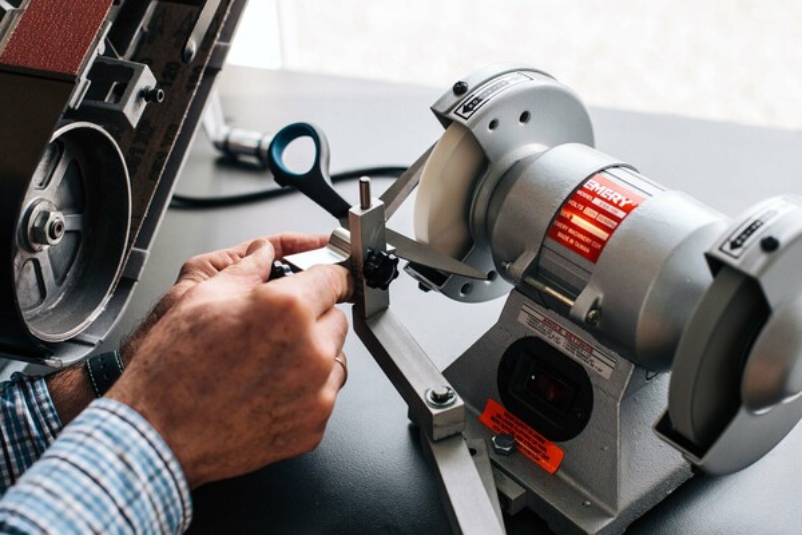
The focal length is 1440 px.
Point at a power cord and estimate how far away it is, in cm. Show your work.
Pixel: (272, 193)
Endpoints: (170, 206), (405, 169)
Size in the image = √((405 - 170)² + (206 - 169)²) = 238 px
Physical size ≈ 23.1 cm
Depth = focal length · physical size / size in the image = 1440 · 23.1 / 238 = 139.8 cm
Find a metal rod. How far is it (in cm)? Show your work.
Pixel: (548, 290)
Endpoints: (524, 278), (572, 304)
Size in the image = √((572 - 524)² + (304 - 278)²) = 55 px
Physical size ≈ 3.8 cm
Depth = focal length · physical size / size in the image = 1440 · 3.8 / 55 = 99.5 cm
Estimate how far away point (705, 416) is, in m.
0.894
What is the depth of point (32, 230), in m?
1.033
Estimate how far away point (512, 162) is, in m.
1.044
